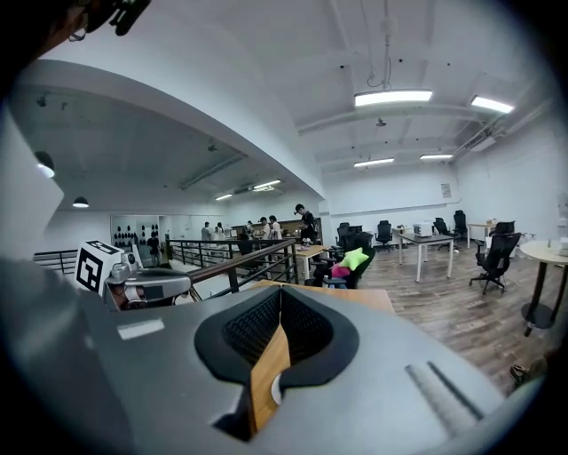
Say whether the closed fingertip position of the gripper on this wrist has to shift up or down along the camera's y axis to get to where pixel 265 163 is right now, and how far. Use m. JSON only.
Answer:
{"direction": "up", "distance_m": 0.924}

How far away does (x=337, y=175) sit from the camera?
514.5cm

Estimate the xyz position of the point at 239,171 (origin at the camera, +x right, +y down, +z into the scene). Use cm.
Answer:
(-165.2, -198.8, 477.1)

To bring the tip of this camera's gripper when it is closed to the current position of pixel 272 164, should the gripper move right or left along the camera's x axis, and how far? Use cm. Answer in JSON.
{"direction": "left", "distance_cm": 15.3}

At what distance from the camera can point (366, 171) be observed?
460.0 centimetres

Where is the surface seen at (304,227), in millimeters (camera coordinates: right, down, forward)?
(491, 100, 2940)

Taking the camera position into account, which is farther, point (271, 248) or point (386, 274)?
point (386, 274)

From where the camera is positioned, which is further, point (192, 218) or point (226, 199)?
point (226, 199)

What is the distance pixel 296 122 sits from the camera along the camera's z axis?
107.63 inches

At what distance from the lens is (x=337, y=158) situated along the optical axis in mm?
4051

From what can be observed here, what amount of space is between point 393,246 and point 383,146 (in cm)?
369.9

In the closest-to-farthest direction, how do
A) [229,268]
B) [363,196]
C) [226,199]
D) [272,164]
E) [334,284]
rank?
[229,268]
[334,284]
[272,164]
[363,196]
[226,199]

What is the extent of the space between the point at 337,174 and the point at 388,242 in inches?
133.60

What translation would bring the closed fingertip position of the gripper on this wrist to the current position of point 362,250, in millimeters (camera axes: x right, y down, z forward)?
(1011, 284, 1419)

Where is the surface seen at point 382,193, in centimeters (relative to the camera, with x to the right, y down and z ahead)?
(385.0, -116.8, 444.2)

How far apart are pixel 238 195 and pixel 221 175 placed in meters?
1.65

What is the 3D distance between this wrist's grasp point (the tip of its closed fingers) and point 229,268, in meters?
1.04

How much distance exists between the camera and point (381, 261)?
3207 millimetres

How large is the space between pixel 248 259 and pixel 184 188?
20.478 ft

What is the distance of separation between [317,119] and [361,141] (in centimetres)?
171.5

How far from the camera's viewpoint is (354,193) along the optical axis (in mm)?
4925

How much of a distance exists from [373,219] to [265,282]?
17.148 feet

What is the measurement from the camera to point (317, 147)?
12.298 feet

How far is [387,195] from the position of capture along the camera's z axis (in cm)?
434.9

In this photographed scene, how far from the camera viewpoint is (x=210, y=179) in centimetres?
512.1

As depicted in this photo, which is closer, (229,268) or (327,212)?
(229,268)

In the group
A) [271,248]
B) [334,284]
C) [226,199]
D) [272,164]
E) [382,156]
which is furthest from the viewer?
[226,199]
